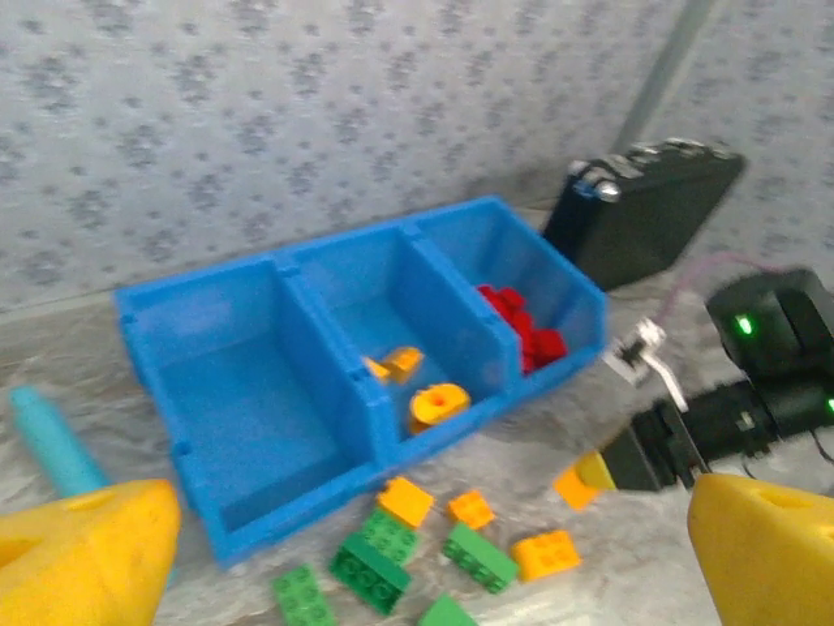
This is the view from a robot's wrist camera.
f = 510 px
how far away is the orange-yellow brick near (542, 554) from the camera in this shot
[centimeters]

It's about 45.9 cm away.

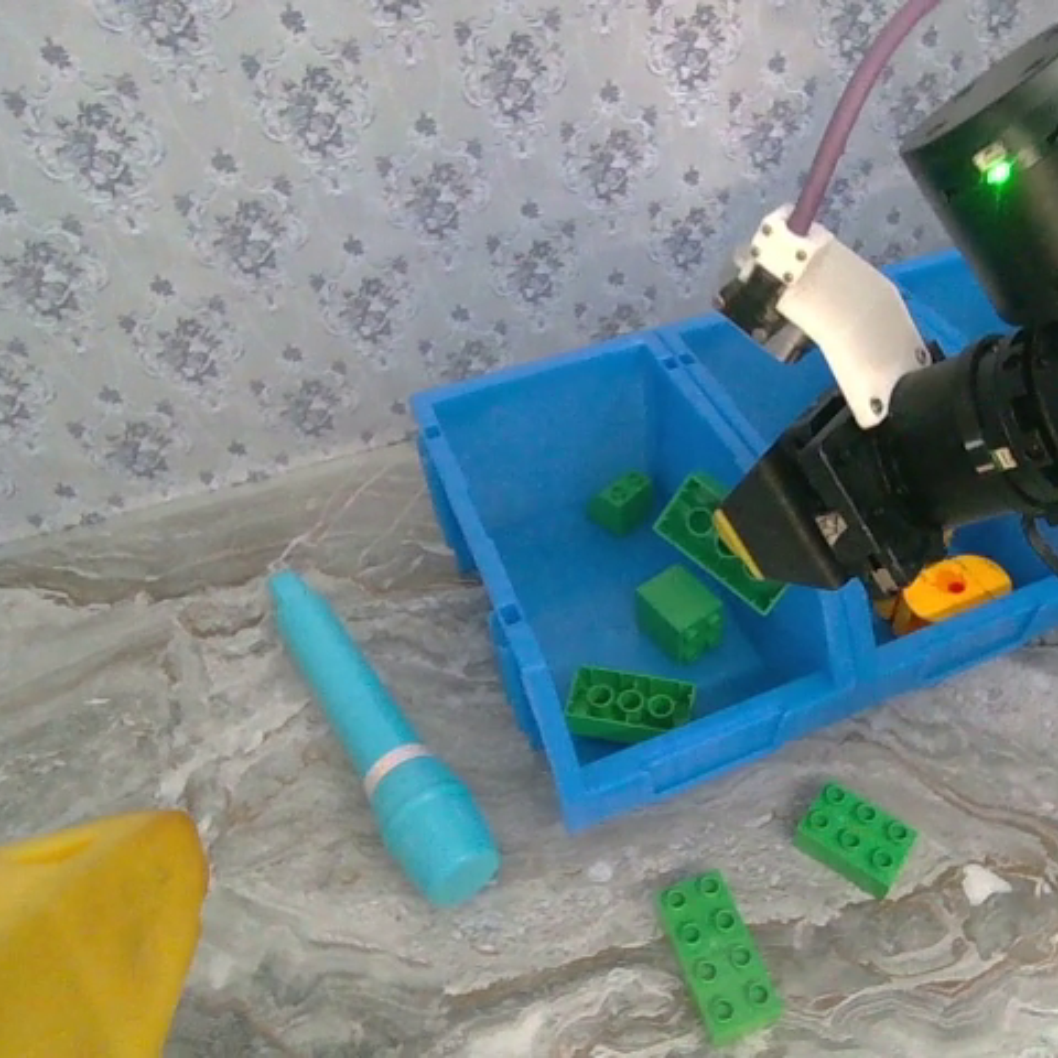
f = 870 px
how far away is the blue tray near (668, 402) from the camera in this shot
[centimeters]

It's about 50.5 cm away.

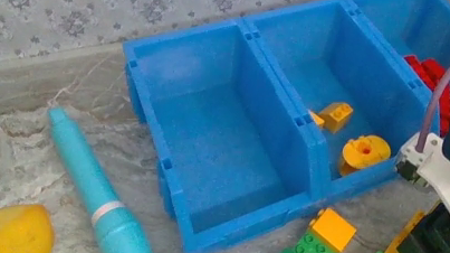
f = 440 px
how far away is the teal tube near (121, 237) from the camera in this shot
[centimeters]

It's about 42.7 cm away.

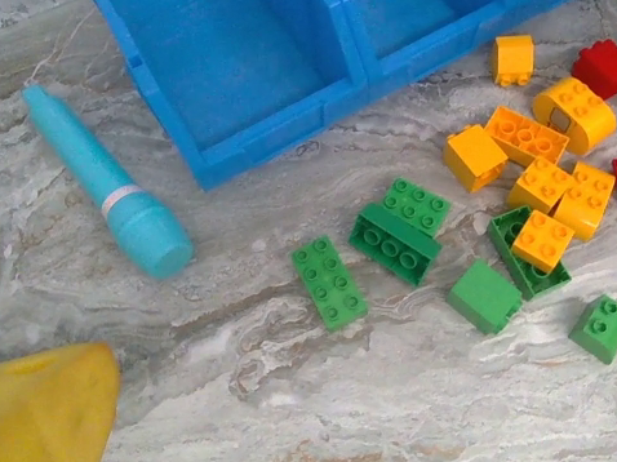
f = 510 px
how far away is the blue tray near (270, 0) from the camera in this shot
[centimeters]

It's about 48.9 cm away.

